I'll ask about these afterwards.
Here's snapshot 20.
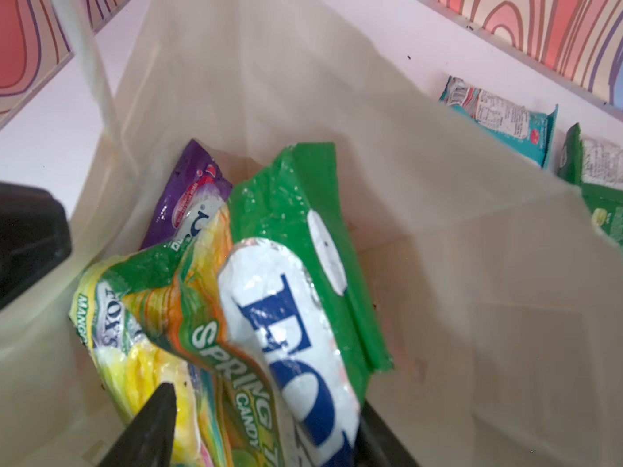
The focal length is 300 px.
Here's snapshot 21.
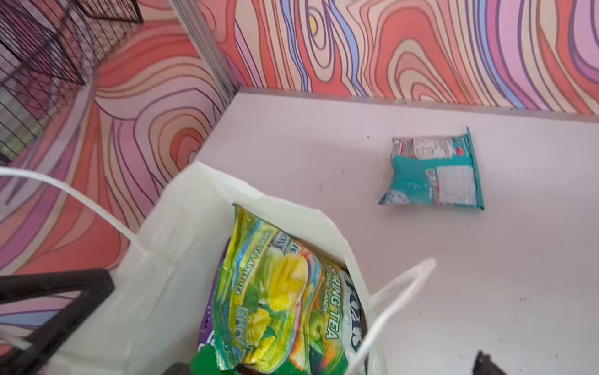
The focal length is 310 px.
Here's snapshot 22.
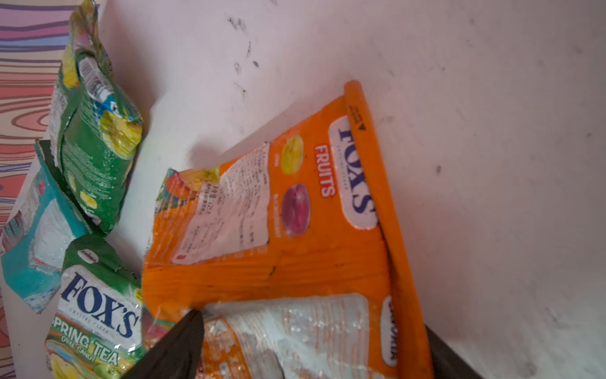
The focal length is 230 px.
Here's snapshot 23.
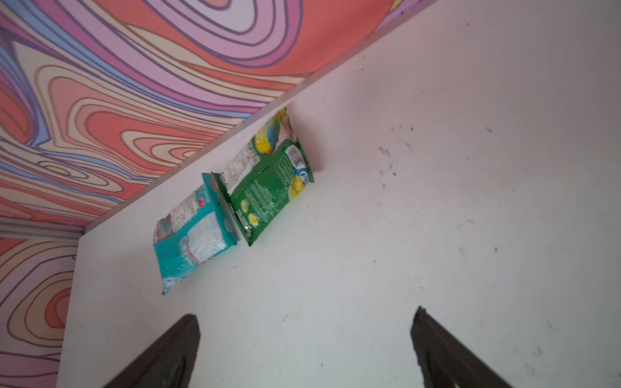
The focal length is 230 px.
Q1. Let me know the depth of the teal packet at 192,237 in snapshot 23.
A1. 349 mm

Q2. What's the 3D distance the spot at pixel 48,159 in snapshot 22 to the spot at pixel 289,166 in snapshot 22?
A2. 301 mm

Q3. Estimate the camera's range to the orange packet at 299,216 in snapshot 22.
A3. 88 mm

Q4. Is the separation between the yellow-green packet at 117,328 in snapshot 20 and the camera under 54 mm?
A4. No

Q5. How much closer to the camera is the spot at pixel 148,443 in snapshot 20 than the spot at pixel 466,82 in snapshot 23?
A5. 199 mm

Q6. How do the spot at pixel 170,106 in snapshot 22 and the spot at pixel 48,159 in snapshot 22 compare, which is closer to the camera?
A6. The spot at pixel 170,106 in snapshot 22

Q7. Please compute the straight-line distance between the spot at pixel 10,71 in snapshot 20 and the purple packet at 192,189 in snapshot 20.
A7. 443 mm

